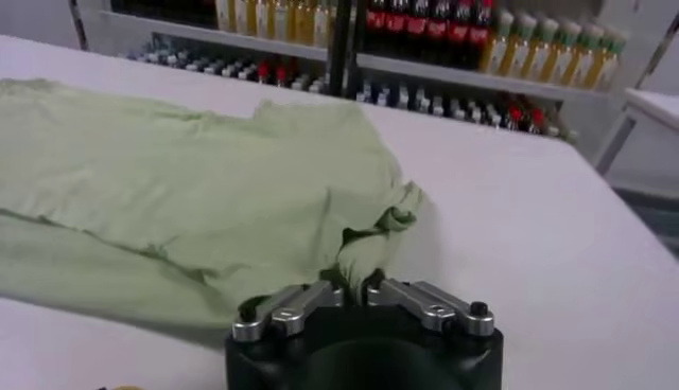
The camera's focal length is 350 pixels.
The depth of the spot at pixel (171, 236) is 11.4 inches.
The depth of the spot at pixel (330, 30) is 48.5 inches.
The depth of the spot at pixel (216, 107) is 21.2 inches.
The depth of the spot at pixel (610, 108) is 47.7 inches.
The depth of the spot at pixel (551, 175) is 19.1 inches.
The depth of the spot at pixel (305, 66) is 58.6 inches.
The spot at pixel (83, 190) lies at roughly 12.9 inches from the camera.
